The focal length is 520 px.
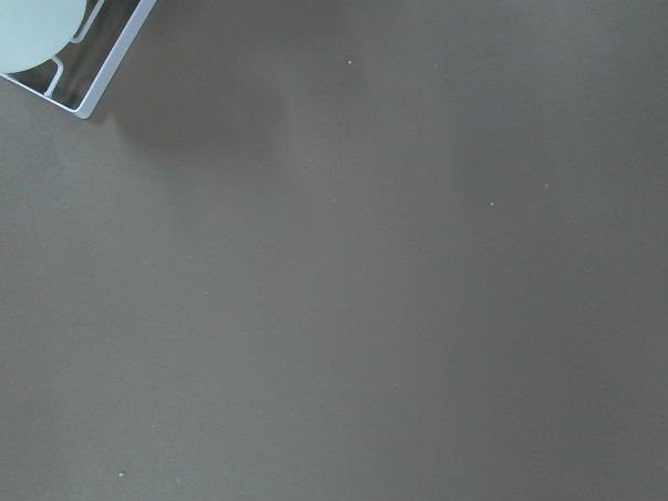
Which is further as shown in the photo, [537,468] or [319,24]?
[319,24]

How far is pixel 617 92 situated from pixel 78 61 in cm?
37.5

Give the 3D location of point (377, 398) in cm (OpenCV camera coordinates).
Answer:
(2.9, 9.8, 34.3)

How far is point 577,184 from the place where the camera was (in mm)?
351

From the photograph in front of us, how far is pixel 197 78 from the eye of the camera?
36.0 cm

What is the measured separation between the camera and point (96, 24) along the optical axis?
0.36m

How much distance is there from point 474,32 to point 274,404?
0.952 feet

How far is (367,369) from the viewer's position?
344 mm

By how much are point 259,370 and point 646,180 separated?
293 millimetres

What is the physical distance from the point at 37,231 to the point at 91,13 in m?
0.15

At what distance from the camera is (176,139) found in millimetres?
357

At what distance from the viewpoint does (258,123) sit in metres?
0.36

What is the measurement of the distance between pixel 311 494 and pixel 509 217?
22.7 cm

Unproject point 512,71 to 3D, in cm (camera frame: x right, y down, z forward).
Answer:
(12.4, -12.4, 35.8)

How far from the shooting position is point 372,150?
0.35m

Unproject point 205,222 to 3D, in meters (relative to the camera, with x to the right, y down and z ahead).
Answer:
(-0.088, -0.019, 0.353)

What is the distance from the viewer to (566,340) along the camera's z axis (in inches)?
13.54

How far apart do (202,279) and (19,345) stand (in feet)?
0.43

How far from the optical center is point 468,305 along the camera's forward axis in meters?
0.35
